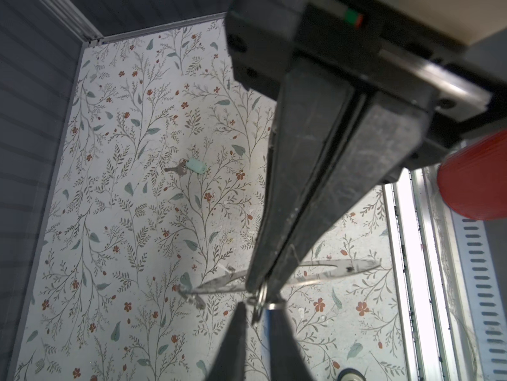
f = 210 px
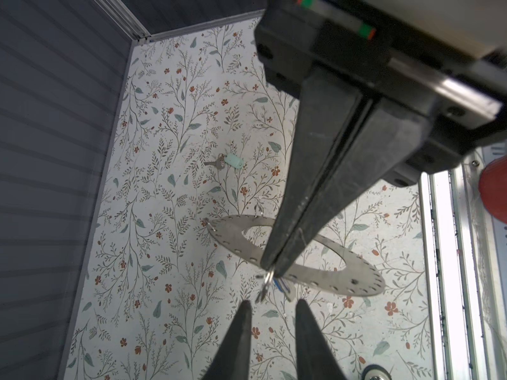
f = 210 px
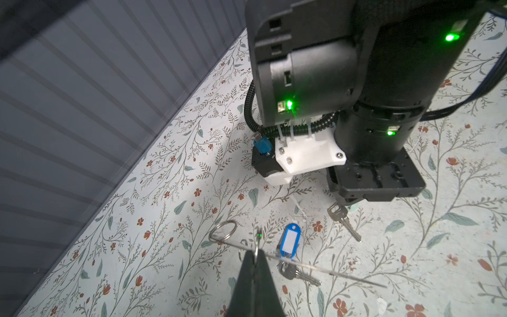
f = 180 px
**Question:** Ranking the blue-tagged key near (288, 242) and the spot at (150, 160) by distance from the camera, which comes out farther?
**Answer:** That would be the spot at (150, 160).

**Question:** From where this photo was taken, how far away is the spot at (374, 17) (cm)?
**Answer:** 8.2 cm or so.

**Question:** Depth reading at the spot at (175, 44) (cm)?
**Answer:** About 51.6 cm.

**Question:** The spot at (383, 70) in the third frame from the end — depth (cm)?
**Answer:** That's 6.3 cm.

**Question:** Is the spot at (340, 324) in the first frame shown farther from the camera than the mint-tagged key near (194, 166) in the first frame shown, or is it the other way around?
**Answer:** The farther one is the mint-tagged key near (194, 166) in the first frame shown.

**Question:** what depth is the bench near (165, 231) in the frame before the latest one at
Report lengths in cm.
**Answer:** Around 49.1 cm.

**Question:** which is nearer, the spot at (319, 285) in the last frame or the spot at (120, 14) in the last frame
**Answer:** Looks like the spot at (319, 285) in the last frame.

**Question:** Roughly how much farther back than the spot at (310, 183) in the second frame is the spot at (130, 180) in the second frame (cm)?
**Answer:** 47.6 cm behind.

